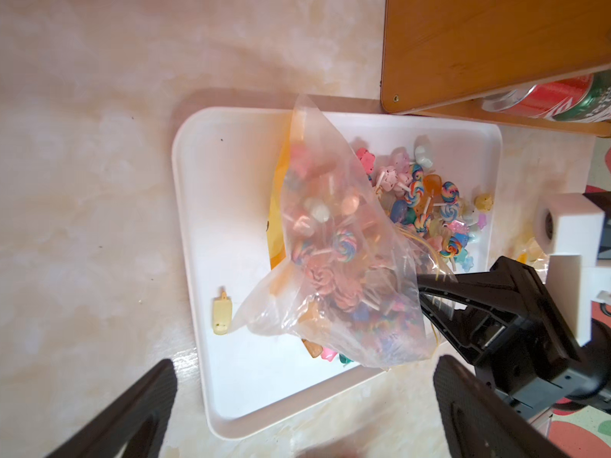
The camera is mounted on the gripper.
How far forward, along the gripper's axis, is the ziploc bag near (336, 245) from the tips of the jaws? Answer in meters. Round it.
Looks like 0.08 meters.
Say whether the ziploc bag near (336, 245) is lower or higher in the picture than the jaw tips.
In the picture, the ziploc bag near (336, 245) appears higher than the jaw tips.
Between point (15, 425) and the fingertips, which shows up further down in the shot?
Point (15, 425) is further down in the shot.
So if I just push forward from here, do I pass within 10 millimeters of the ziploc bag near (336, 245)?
No.
